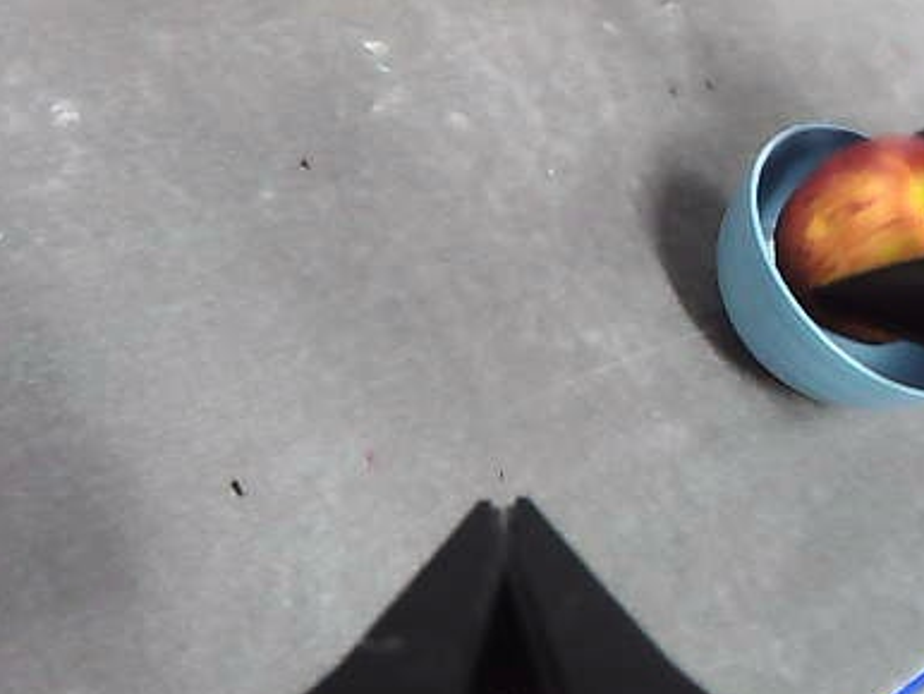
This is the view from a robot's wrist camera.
The separation between the fingertips and the bowl at pixel x=841, y=372 measures twenty-nine centimetres.
Taken left-right from the claw, the apple at pixel x=889, y=199 is located fourteen centimetres to the right.
Along the tool axis, the apple at pixel x=889, y=199 sits beyond the tool tip by twenty-seven centimetres.
